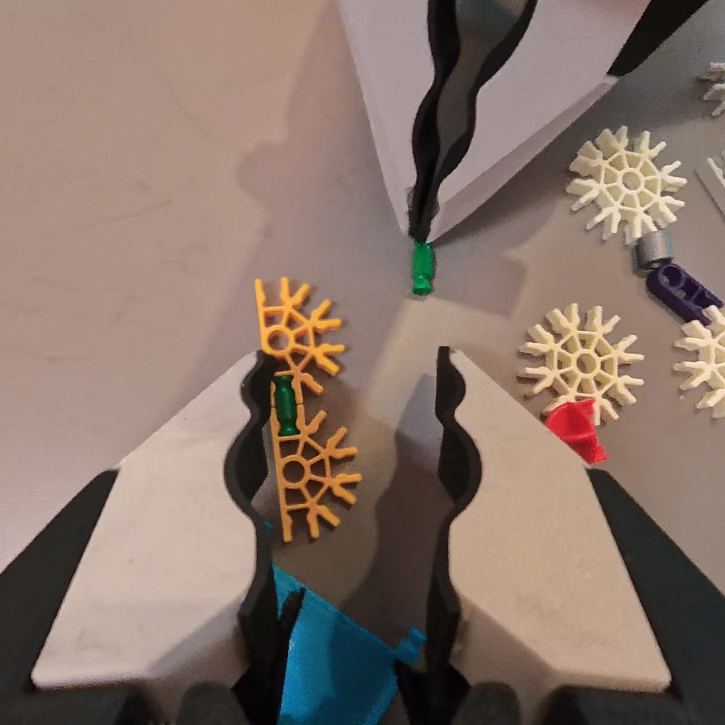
How far does the point at (230, 239) lie from the point of view of this shot in m?
Around 0.166 metres
How far does the point at (136, 582) lie from the point of view of this shot in m?
Around 0.069 metres
How far does the point at (611, 598) lie from the point of view of this shot in m?
Around 0.068 metres
How far does the point at (220, 487) lie from the point of view of this shot in m?
Around 0.086 metres
How far does the point at (5, 204) lie from the point of view of this shot in m?
Around 0.161 metres
